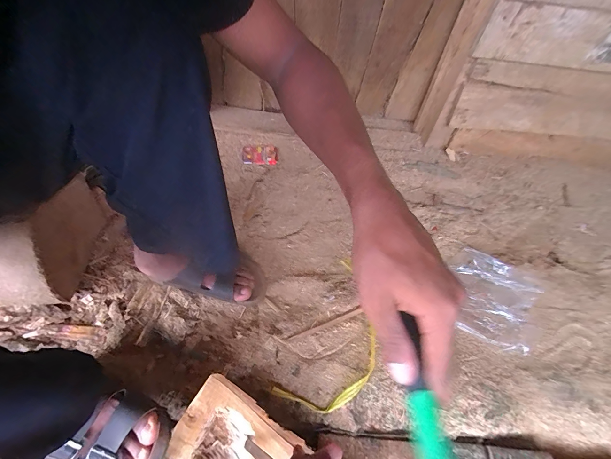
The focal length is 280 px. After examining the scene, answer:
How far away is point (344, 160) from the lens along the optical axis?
0.246 metres

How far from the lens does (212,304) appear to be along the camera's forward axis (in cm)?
56.0

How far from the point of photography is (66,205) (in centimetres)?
50.0

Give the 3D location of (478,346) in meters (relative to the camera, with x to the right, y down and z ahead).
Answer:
(0.325, 0.219, 0.529)

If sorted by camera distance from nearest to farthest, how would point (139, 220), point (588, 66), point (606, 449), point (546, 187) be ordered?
1. point (139, 220)
2. point (606, 449)
3. point (588, 66)
4. point (546, 187)

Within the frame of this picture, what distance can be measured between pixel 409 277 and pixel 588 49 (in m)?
0.861

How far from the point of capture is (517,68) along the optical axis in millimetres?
662

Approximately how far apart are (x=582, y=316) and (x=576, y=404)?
20.0 cm

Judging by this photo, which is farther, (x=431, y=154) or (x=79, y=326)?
(x=431, y=154)

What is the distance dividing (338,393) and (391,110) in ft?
2.892

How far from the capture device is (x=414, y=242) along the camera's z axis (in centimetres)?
20.1

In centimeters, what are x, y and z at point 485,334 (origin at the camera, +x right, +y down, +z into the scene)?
(34.8, 20.3, 54.6)

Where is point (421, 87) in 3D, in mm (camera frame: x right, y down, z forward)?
(350, -430, 854)

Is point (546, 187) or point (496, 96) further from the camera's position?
point (546, 187)

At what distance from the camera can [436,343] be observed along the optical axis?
19.0cm

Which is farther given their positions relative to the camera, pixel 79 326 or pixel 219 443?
pixel 79 326

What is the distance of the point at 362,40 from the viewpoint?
2.325ft

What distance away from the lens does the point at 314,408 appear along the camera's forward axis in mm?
448

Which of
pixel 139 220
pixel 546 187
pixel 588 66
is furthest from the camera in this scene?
pixel 546 187

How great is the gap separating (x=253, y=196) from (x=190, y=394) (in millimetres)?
441

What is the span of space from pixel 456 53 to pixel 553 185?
47.0 cm

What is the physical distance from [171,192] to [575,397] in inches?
28.17

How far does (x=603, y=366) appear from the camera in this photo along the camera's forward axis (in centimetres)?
51.8
